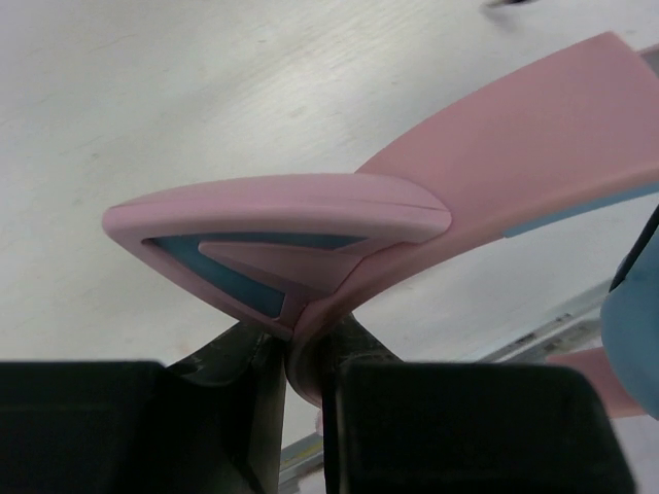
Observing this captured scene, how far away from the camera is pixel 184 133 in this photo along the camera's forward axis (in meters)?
0.243

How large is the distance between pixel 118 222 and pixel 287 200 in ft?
0.102

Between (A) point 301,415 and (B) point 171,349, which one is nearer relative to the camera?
(B) point 171,349

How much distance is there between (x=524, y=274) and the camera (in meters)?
0.289

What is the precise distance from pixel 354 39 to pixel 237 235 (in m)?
0.204

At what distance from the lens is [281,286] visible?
0.090 m

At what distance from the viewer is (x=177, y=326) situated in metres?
0.276

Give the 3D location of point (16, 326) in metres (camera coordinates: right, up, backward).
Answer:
(-0.202, -0.050, -0.266)

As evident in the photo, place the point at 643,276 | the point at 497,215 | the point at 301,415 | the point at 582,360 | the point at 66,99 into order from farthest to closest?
the point at 301,415, the point at 66,99, the point at 582,360, the point at 643,276, the point at 497,215

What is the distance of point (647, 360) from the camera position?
0.491 ft

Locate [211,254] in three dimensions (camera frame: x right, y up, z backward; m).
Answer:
(-0.022, -0.001, -0.082)

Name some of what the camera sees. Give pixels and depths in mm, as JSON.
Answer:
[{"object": "pink headband", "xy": [514, 155], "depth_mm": 67}]

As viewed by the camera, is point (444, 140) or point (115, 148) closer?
point (444, 140)

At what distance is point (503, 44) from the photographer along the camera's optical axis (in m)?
0.246

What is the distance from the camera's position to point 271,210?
70 millimetres

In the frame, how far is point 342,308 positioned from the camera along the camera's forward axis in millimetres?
91

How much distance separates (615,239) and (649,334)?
167mm

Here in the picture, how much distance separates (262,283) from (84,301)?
0.228 meters
